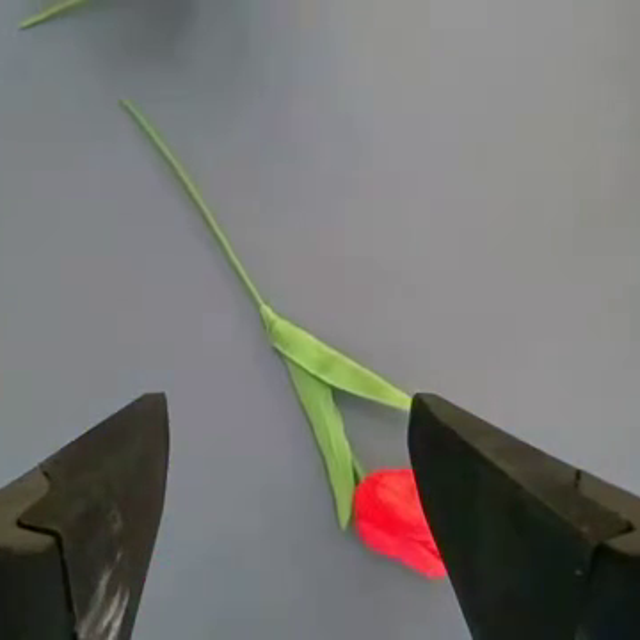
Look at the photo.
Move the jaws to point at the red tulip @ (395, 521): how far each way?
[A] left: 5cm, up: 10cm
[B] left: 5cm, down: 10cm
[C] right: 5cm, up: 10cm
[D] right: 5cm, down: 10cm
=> D
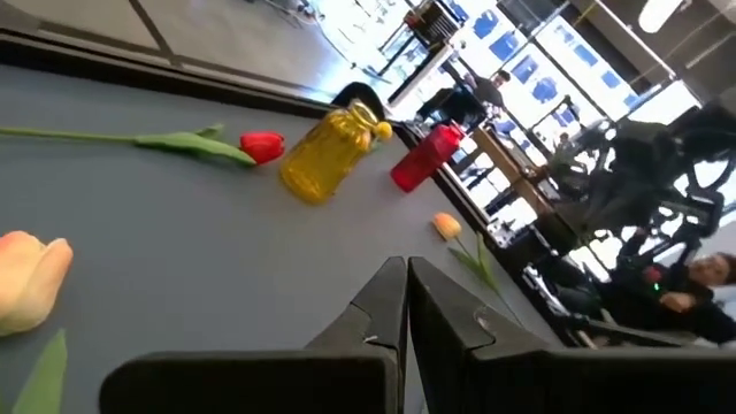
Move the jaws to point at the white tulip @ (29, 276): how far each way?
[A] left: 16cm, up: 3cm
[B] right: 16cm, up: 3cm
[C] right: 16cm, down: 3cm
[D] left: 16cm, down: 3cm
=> D
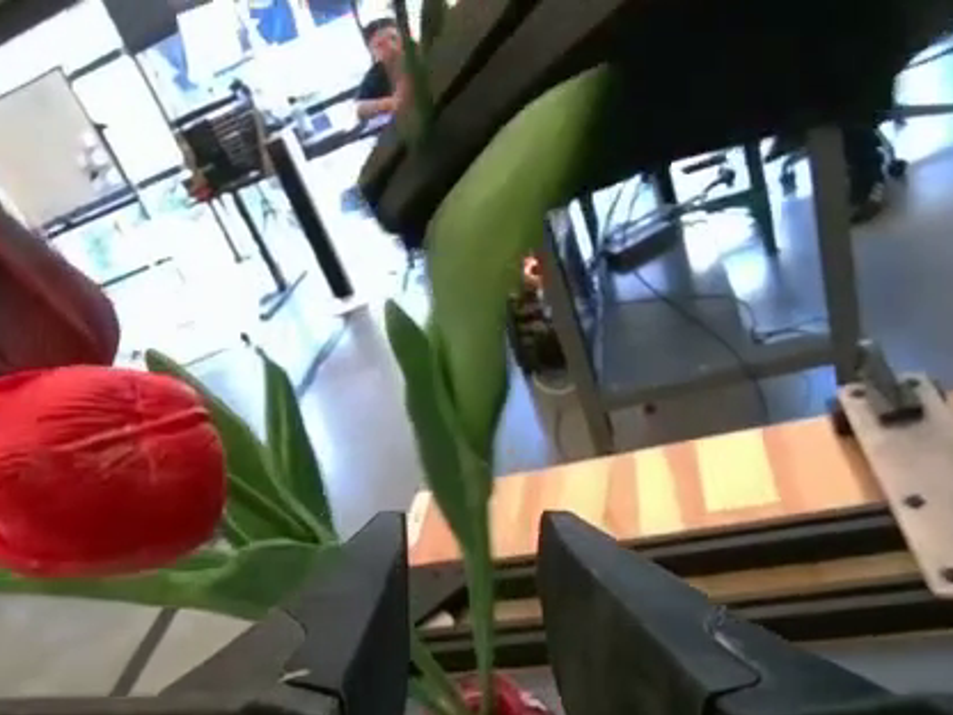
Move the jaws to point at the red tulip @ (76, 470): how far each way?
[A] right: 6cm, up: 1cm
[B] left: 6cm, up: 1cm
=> B
